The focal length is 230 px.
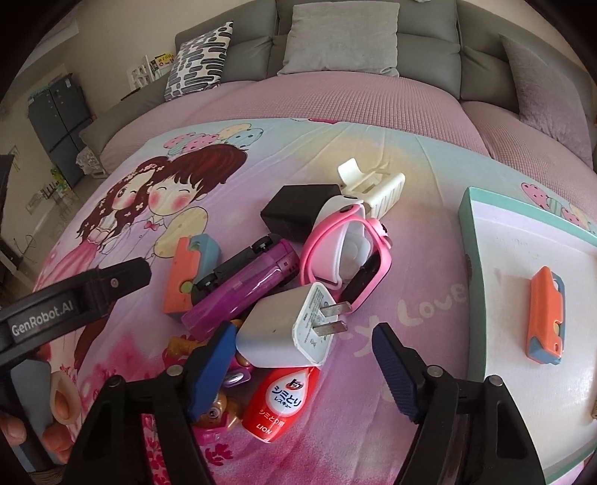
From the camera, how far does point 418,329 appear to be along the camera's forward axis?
12.7 centimetres

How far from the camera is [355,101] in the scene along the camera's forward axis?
1.163ft

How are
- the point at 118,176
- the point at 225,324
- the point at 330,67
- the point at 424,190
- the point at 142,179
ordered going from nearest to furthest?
the point at 225,324 → the point at 424,190 → the point at 142,179 → the point at 118,176 → the point at 330,67

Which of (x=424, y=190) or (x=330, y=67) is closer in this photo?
(x=424, y=190)

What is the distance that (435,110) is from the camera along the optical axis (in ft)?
1.085

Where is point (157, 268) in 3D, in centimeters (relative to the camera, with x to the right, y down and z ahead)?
(-13.5, 0.4, 18.4)

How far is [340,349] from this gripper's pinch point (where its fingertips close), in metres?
0.026

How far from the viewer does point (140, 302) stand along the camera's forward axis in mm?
165

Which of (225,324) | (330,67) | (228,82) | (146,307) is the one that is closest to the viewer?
(225,324)

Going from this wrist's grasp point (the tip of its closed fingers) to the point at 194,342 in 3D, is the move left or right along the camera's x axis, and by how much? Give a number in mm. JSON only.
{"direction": "left", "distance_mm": 63}

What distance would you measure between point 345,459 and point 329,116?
1.422ft

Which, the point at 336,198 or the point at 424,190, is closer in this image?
the point at 336,198

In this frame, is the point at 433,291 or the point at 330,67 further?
the point at 330,67

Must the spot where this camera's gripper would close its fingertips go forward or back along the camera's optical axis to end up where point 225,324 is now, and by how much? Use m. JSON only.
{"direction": "back", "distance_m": 0.027}

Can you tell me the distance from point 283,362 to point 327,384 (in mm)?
36

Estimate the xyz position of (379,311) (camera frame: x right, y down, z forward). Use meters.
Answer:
(0.049, 0.031, 0.139)

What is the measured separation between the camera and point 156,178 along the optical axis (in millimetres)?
269

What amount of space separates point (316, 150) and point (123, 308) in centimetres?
26.5

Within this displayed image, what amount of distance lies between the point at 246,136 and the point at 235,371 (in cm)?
31.0

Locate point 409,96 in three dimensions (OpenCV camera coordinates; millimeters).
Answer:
(240, -377, 372)

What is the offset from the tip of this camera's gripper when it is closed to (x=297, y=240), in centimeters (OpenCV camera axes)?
(-0.5, -5.3, 3.7)

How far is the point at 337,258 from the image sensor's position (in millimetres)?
127

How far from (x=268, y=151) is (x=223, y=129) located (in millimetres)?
151

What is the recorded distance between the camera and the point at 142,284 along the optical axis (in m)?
0.116

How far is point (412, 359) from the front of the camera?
3.04 inches

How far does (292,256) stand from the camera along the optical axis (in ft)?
0.446

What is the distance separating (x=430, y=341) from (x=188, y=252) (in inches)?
7.21
